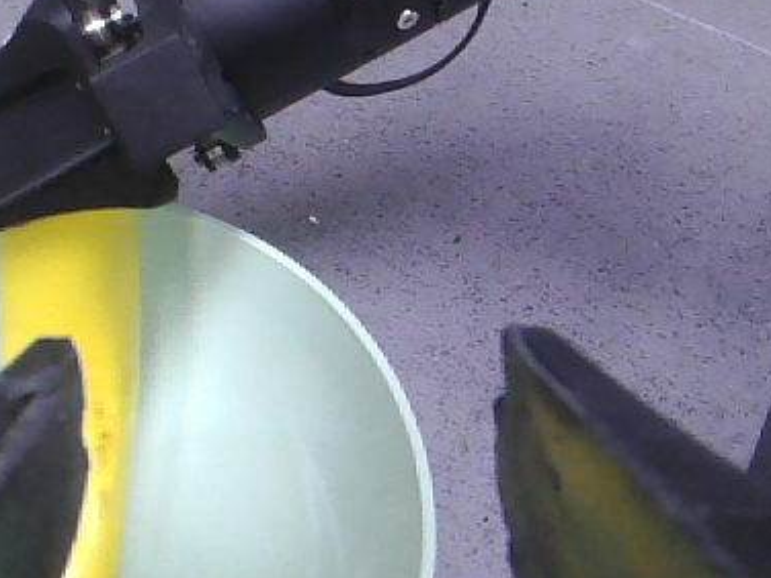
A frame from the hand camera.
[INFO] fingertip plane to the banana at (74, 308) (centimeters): 16.0
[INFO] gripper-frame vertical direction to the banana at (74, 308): down
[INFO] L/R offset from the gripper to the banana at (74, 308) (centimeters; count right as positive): -5.9
